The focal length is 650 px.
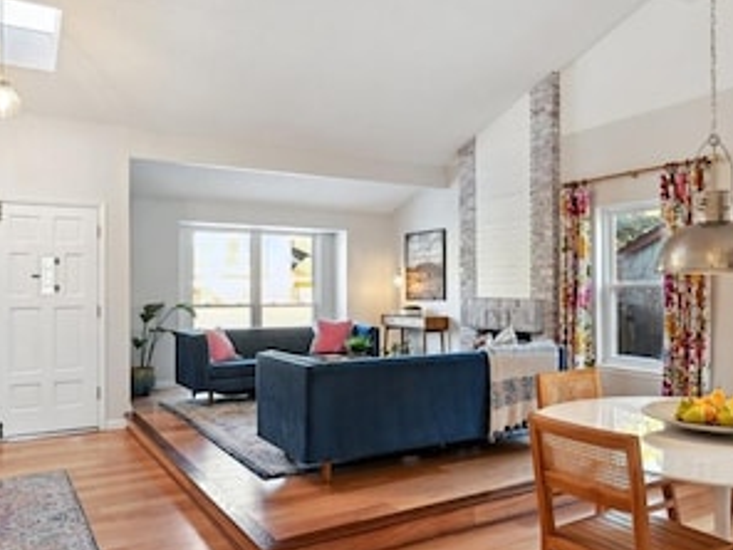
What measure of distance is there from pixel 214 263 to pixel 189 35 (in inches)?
167

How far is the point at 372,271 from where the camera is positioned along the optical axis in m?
9.44

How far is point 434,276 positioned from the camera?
8540 millimetres

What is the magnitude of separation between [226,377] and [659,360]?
3999 mm

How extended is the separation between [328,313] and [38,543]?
6.29 m

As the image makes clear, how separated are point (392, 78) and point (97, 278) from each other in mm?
3151

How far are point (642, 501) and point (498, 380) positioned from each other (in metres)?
2.69

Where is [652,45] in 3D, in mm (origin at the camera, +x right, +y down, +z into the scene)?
(2349, -1867, 5136)

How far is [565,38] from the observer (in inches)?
220

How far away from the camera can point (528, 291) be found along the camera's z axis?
6.39 metres

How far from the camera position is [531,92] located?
6.34m

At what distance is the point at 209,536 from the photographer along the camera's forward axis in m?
3.45

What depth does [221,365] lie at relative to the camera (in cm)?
642

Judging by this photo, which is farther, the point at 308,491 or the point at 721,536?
the point at 308,491

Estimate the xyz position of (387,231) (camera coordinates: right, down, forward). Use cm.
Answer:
(35, -63, 955)

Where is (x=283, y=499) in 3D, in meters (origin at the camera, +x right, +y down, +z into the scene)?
(-0.44, 1.24, 3.61)

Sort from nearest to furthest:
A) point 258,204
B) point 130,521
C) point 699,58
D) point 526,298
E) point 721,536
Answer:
point 721,536 → point 130,521 → point 699,58 → point 526,298 → point 258,204

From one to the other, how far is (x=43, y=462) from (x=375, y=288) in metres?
5.32

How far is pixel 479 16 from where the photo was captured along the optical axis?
5122 mm

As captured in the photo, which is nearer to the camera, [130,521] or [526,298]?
[130,521]

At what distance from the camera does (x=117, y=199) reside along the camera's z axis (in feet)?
19.5

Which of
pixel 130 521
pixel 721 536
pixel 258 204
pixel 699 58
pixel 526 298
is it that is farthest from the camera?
pixel 258 204

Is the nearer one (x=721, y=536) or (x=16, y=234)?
(x=721, y=536)
